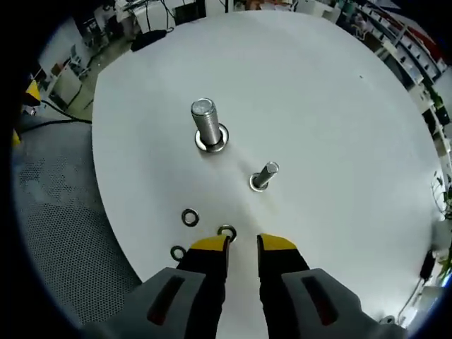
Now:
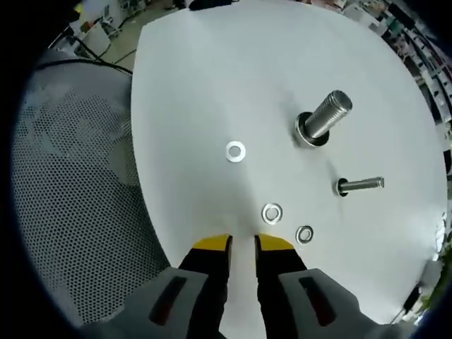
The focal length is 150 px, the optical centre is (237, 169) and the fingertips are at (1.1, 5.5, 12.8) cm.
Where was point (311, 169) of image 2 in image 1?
[221, 172]
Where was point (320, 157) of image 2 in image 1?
[229, 159]
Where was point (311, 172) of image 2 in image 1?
[221, 175]
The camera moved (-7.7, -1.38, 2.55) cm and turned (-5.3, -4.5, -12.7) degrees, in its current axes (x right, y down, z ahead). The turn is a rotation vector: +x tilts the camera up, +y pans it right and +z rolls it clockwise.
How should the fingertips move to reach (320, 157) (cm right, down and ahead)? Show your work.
Match in image 1: (229, 159)
Lens distortion: too large to triangulate
Depth by eye ≈ 13.9 cm
Right of the camera ≈ 8.6 cm
Down from the camera ≈ -1.3 cm
Offset = (right, down, depth) - fingertips = (8.6, -1.3, 13.9) - (1.1, 5.5, 12.8) = (7.5, -6.8, 1.1) cm
Between the fingers? no
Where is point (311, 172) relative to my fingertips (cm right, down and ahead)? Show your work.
Match in image 1: (221, 175)
Lens distortion: too large to triangulate
Depth by eye ≈ 13.6 cm
Right of the camera ≈ 7.3 cm
Down from the camera ≈ 0.3 cm
Offset = (right, down, depth) - fingertips = (7.3, 0.3, 13.6) - (1.1, 5.5, 12.8) = (6.2, -5.2, 0.8) cm
Between the fingers? no
